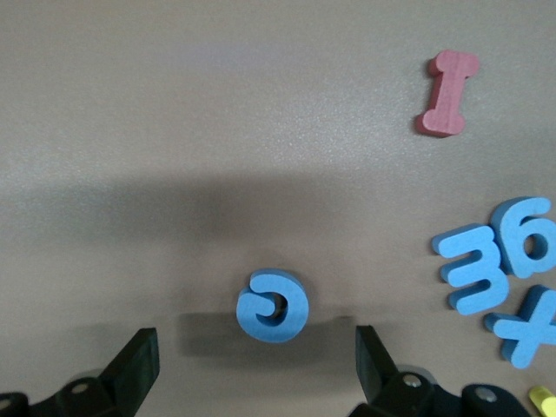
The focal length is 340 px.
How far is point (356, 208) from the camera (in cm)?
14.8
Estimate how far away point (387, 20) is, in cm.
13.9
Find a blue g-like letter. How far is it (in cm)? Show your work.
Pixel: (259, 321)
Edge pixels: (254, 337), (293, 276)
Apparent size = √((293 - 254)² + (337 - 276)²) = 72 px
Actual size ≈ 3.2 cm
Depth = focal length · actual size / apparent size = 340 · 3.2 / 72 = 15.1 cm
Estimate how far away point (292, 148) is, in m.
0.15
